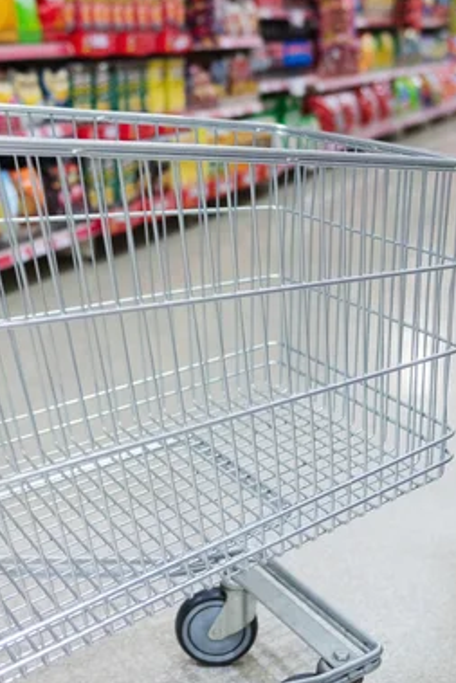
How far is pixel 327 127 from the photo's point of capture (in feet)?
24.4

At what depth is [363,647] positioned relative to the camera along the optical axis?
157cm

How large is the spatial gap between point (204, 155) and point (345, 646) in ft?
2.79

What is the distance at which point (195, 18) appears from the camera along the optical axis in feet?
18.2

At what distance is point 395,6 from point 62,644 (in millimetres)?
9211

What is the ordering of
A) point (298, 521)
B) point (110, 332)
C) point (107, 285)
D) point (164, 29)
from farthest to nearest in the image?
point (164, 29), point (107, 285), point (110, 332), point (298, 521)

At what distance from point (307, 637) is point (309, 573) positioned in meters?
0.55

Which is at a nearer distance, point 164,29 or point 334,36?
point 164,29

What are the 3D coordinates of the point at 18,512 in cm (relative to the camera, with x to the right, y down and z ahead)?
(-38, 31, 172)

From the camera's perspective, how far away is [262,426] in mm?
1858

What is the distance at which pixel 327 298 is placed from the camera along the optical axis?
1.58 metres

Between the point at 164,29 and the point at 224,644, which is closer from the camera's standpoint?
the point at 224,644

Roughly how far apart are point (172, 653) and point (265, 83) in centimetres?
530

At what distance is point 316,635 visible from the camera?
1.58 meters

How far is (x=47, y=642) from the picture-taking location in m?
1.40

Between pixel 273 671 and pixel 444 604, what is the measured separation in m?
0.44

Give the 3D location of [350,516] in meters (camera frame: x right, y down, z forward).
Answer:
(0.21, 0.30, 1.59)

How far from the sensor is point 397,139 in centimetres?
949

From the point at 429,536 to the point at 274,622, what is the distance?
0.51 m

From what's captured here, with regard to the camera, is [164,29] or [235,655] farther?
[164,29]

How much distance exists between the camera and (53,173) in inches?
174

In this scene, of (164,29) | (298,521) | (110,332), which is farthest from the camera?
(164,29)

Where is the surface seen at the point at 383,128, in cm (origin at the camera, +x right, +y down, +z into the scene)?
(146, -200, 862)
